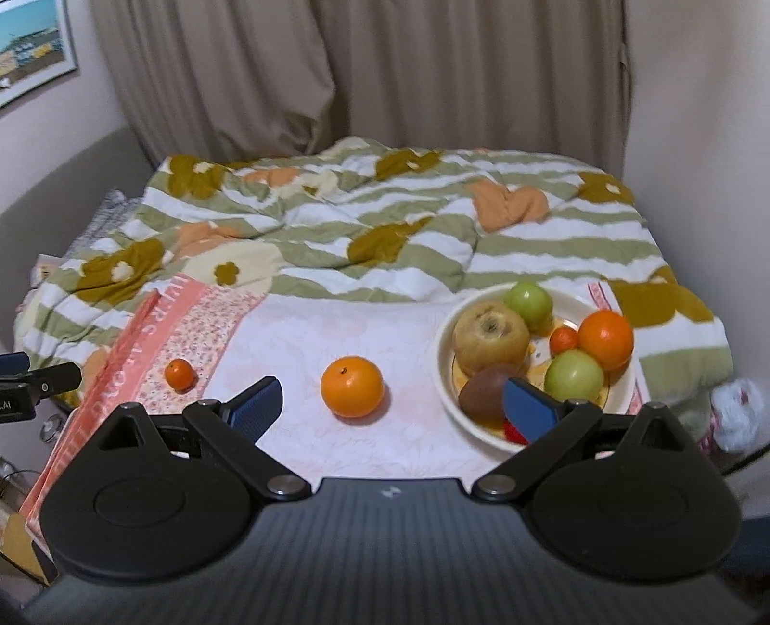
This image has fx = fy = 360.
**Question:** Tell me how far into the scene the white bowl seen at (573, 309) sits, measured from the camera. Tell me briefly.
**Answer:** Looks like 14.2in.

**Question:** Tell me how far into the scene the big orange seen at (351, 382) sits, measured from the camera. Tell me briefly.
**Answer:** Looks like 12.1in.

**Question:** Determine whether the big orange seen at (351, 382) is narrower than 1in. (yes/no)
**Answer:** no

